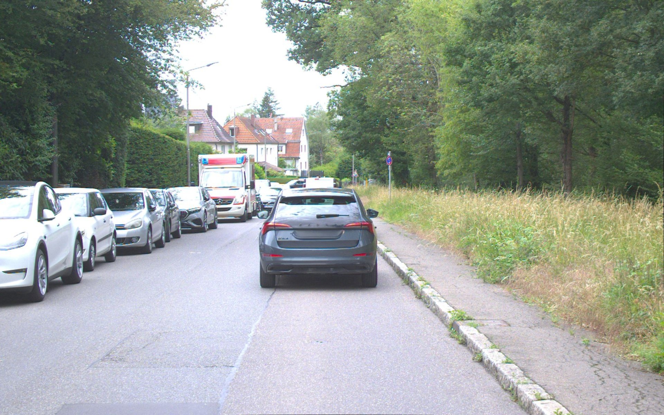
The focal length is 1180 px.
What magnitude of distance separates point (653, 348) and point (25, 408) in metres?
5.01

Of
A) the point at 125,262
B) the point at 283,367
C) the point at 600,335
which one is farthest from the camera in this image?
the point at 125,262

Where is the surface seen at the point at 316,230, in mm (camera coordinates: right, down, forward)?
(-182, 367, 16155)

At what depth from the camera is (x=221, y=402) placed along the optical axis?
8410 millimetres

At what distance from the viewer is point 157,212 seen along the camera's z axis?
86.6 ft

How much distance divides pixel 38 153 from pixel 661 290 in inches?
818

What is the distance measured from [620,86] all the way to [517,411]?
17.1 metres

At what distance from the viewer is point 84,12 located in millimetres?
26254

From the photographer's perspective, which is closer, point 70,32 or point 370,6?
point 70,32

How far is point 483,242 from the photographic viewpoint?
21.7 m

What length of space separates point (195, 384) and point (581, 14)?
1551 centimetres

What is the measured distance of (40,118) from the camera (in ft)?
94.8

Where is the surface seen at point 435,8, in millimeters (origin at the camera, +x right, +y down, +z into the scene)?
(4515, -8226, 50376)

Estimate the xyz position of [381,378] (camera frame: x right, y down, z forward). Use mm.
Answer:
(411, 1372, 9326)

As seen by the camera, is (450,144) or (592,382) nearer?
(592,382)

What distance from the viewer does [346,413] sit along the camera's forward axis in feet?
26.2

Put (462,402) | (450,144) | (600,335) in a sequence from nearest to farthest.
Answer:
(462,402), (600,335), (450,144)

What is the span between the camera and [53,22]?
90.5 ft

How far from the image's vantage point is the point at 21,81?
86.2 feet

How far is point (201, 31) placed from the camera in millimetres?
32529

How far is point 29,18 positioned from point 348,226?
13.3 metres

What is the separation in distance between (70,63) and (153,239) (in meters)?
5.15

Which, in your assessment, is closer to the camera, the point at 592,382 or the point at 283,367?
the point at 592,382
